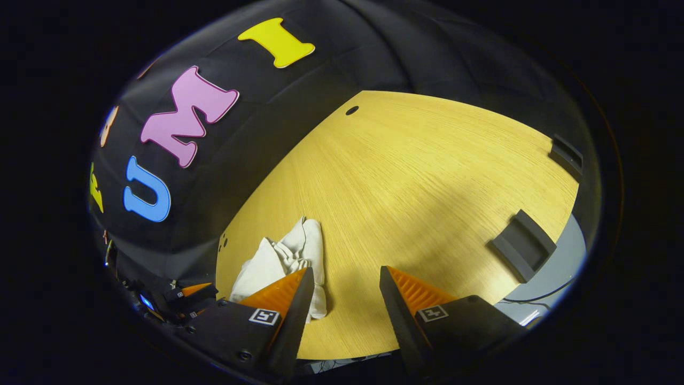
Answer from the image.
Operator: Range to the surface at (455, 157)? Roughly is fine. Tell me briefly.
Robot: Roughly 8 inches.
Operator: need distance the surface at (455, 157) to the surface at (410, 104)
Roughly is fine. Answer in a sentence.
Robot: It comes to 9 inches.
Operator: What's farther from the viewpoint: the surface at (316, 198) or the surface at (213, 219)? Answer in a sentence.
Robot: It's the surface at (213, 219).
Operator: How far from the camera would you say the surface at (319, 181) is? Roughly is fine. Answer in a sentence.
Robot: The depth is 16 inches.
